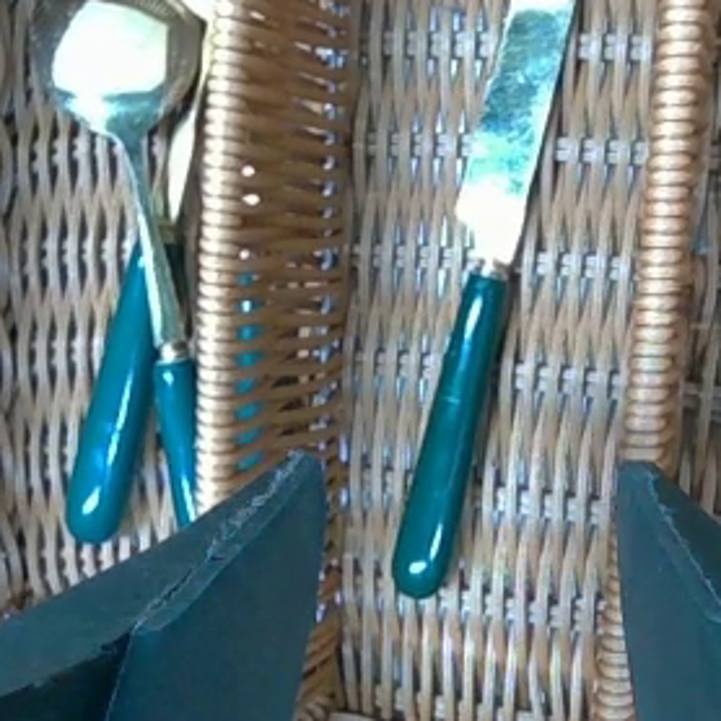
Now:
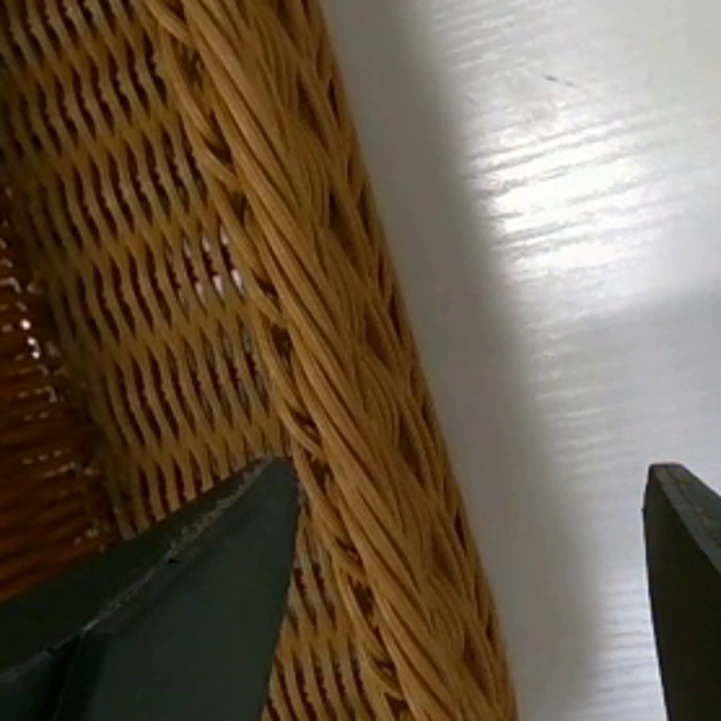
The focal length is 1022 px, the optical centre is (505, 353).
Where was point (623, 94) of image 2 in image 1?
out of view
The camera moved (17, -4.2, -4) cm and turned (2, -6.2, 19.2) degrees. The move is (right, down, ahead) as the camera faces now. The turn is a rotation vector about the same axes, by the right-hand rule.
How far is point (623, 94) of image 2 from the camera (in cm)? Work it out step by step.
Same point in image 1: out of view, so can't triangulate
Depth ~ 22.7 cm
